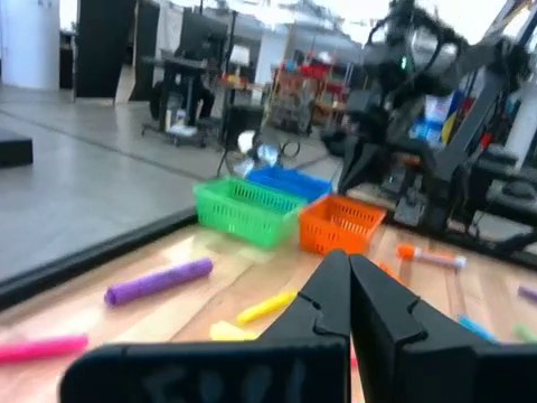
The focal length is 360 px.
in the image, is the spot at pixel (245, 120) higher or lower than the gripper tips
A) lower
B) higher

B) higher

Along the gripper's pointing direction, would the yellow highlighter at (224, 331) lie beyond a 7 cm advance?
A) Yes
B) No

A) Yes

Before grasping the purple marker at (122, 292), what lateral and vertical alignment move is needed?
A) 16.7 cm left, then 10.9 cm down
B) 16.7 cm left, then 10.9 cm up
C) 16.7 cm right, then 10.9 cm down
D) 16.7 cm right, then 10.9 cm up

A) 16.7 cm left, then 10.9 cm down

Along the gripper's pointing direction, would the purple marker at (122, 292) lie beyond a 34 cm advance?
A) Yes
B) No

B) No

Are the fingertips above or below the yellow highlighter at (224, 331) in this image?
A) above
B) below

A) above

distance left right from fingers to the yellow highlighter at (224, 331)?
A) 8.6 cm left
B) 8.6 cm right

A) 8.6 cm left

